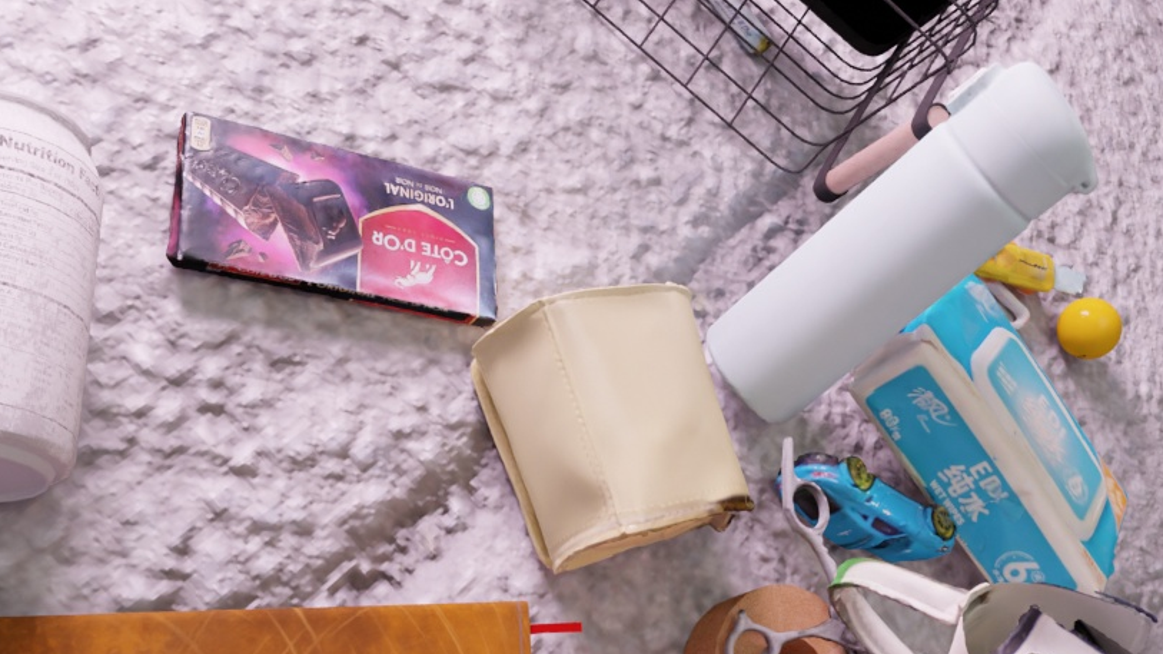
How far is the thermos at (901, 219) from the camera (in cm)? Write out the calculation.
Edges: (717, 371), (1069, 103)
Real span parallel to the image plane ~ 21.8 cm
Apparent span = sqrt((1069 - 717)**2 + (371 - 103)**2) = 442 px
Focal length ~ 1310 px
Depth = focal length * real span / apparent span = 1310 * 21.8 / 442 = 64.6 cm
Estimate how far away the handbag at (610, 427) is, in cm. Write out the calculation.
Edges: (568, 292), (643, 545)
Real span parallel to the image plane ~ 12.3 cm
Apparent span = sqrt((643 - 568)**2 + (545 - 292)**2) = 264 px
Depth = focal length * real span / apparent span = 1310 * 12.3 / 264 = 61.0 cm
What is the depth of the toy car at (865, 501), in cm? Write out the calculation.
Edges: (793, 461), (949, 553)
Real span parallel to the image plane ~ 9.6 cm
Apparent span = sqrt((949 - 793)**2 + (553 - 461)**2) = 181 px
Depth = focal length * real span / apparent span = 1310 * 9.6 / 181 = 69.5 cm
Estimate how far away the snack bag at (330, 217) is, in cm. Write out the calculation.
Edges: (174, 188), (494, 251)
Real span parallel to the image plane ~ 14.9 cm
Apparent span = sqrt((494 - 174)**2 + (251 - 188)**2) = 326 px
Depth = focal length * real span / apparent span = 1310 * 14.9 / 326 = 59.9 cm
